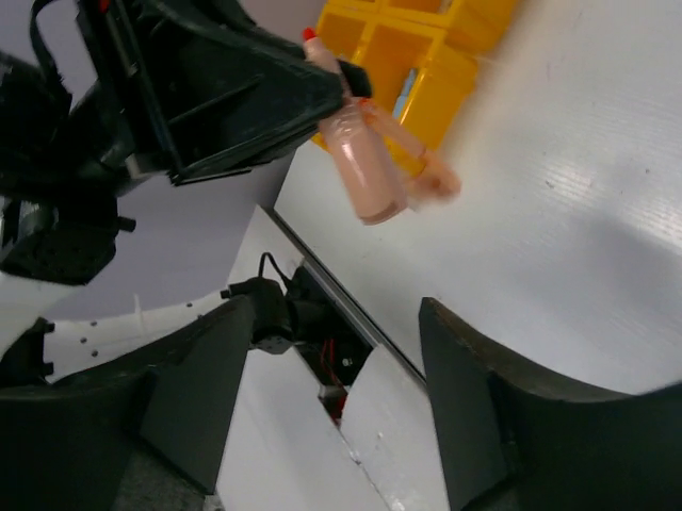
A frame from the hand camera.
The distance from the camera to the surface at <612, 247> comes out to 0.336 m.
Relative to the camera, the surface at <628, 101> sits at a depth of 0.340 m.
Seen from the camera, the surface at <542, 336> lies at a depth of 0.371 m.
